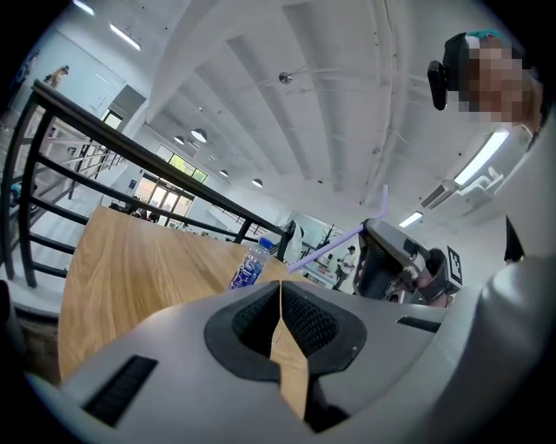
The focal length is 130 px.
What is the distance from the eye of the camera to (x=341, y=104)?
6.720 feet

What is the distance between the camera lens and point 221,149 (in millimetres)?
5994

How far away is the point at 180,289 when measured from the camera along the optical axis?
0.27 metres

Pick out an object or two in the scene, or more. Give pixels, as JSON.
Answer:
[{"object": "straw", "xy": [334, 244]}]

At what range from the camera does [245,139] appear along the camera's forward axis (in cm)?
470.8

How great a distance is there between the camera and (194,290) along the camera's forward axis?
29.4 cm

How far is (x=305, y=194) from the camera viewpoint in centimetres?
584.3

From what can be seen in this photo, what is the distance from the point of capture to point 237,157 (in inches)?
248.39

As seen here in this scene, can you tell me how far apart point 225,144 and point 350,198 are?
241.93 inches

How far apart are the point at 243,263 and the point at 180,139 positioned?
22.652ft

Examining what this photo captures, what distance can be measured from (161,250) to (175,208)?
27.365ft

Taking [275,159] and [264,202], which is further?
[264,202]

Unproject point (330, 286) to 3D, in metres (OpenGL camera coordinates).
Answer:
(0.669, -0.868, -1.545)

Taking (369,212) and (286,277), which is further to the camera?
(369,212)

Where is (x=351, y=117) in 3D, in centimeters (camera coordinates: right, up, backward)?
(157.4, 225.6, -221.5)

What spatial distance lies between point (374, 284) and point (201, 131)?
4.50 meters

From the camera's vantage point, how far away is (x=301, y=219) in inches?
227.85
